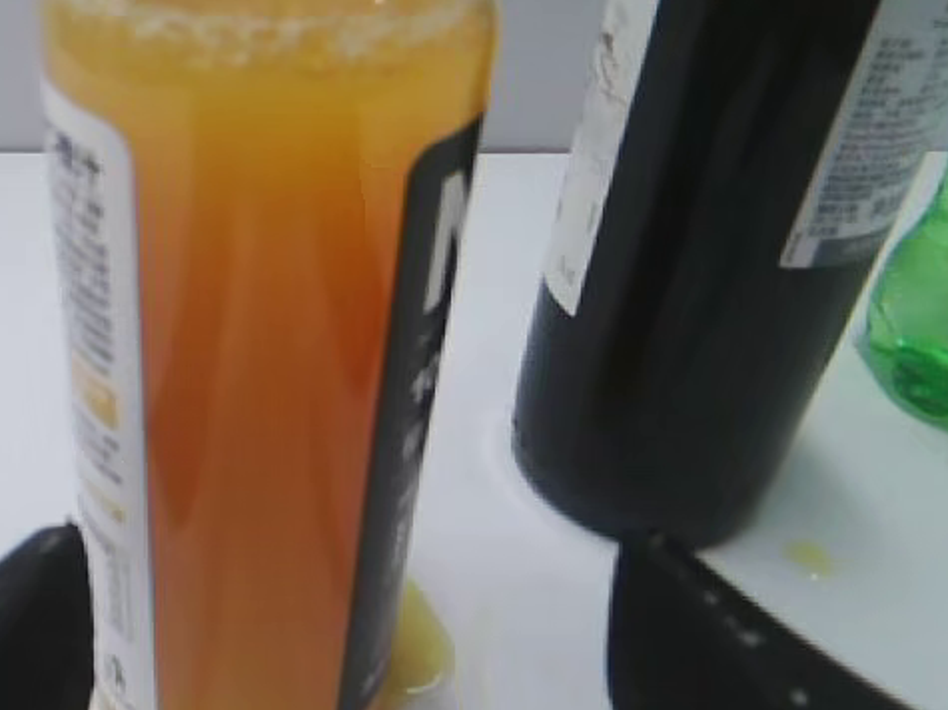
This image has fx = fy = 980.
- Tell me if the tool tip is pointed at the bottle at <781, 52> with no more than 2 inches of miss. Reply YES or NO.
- NO
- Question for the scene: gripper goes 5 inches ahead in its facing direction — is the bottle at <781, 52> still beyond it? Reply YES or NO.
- NO
